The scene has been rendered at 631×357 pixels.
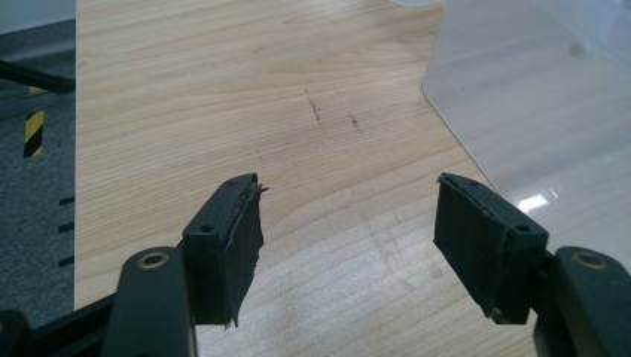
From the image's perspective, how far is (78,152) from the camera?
0.649ft

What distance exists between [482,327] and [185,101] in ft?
0.710

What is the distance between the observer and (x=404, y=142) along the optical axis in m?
0.199

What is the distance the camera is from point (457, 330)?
0.471 ft

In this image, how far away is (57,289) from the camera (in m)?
0.724

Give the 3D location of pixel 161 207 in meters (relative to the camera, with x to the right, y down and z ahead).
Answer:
(-0.085, 0.016, 0.178)

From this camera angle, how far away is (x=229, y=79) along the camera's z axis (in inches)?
9.07

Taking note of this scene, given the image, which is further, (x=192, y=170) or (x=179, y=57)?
(x=179, y=57)

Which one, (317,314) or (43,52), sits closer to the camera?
(317,314)

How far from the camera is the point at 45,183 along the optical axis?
0.864 m

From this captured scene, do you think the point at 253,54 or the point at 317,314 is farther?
the point at 253,54

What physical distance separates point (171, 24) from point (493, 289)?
0.955ft

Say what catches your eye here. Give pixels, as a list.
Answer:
- clear case [536, 104]

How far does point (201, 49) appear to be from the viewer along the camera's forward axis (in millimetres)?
247

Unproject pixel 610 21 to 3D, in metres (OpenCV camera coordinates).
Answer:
(0.094, -0.050, 0.103)

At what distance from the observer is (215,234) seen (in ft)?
0.227

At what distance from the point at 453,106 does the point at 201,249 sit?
0.176m

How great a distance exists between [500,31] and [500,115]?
4.0 cm
